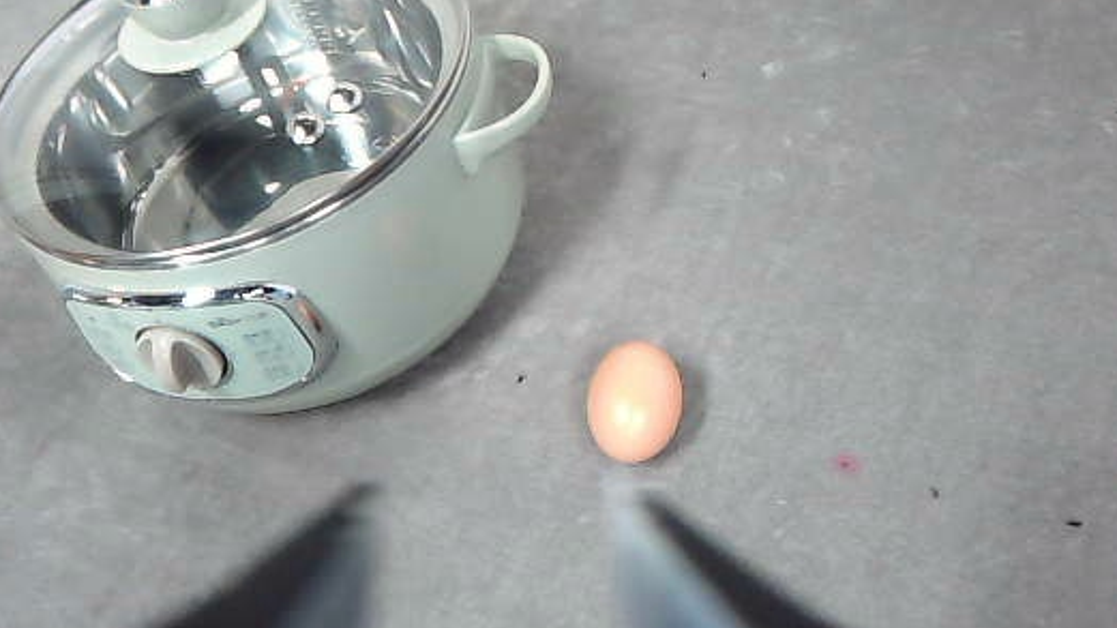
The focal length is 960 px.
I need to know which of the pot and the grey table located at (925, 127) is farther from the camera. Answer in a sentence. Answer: Between the pot and the grey table, the one lying at greater depth is the grey table.
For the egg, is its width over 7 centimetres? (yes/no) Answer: no
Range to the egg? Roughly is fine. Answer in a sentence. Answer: The distance from the camera to the egg comes out to 42 centimetres.
